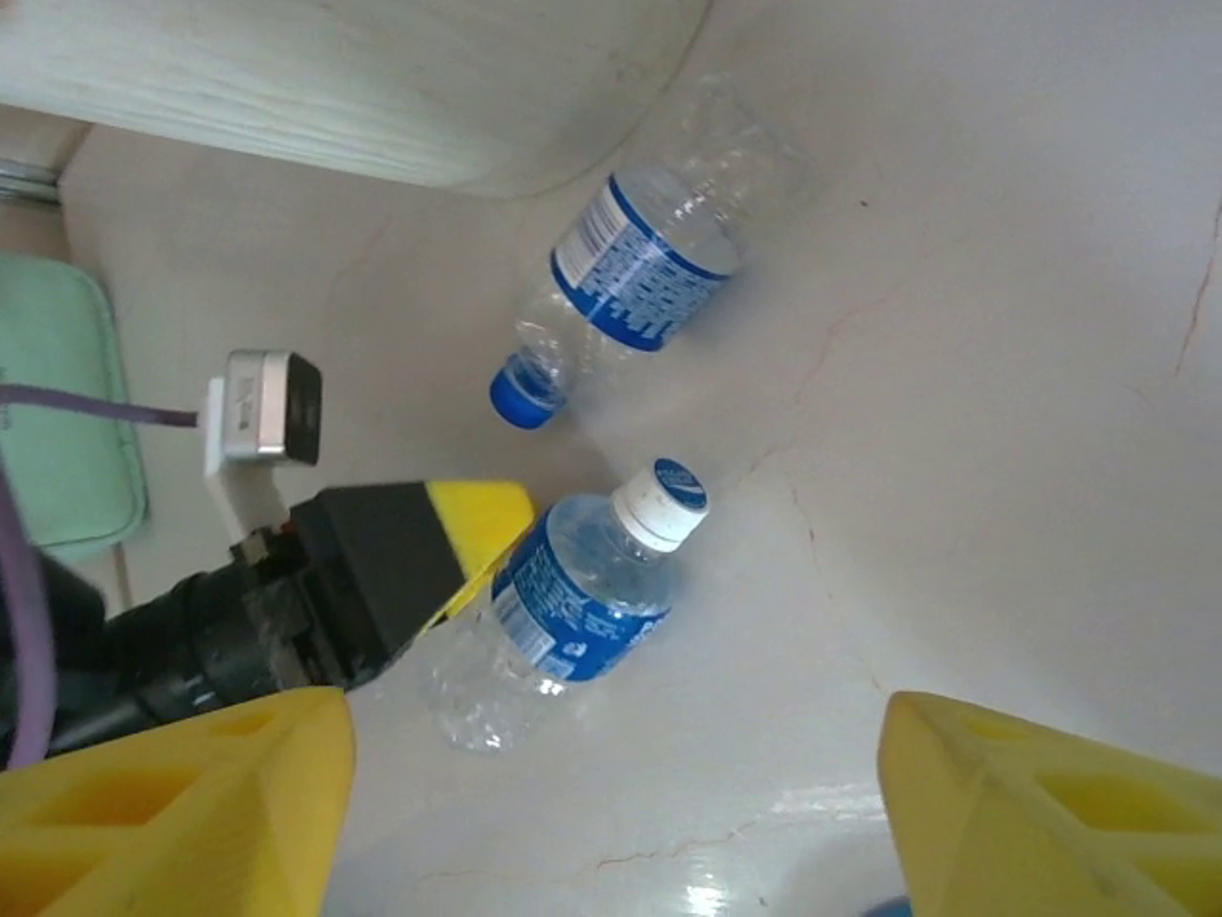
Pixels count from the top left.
Q: Looking at this image, is the bottle seen at (x=673, y=224) narrow enough for a gripper whose fingers open to 2.6 centimetres? Return a boolean.
A: false
Q: With the pale ribbed bin seen at (x=485, y=96) as the fixed target, is the mint-green case seen at (x=73, y=463) moved down or up in the image?
A: up
Q: The pale ribbed bin seen at (x=485, y=96) is staying where it is; to get the mint-green case seen at (x=73, y=463) there, must it go farther from the camera or closer to it?
A: closer
Q: If the robot picked up the mint-green case seen at (x=73, y=463), would it need to carry it left or right to reach the bottle seen at (x=673, y=224)?
A: right
Q: Which horizontal direction in the frame leads the pale ribbed bin seen at (x=485, y=96) to the mint-green case seen at (x=73, y=463)?
A: left
Q: Judging by depth from the camera, is the mint-green case seen at (x=73, y=463) closer or farther than the bottle seen at (x=673, y=224)?
A: farther
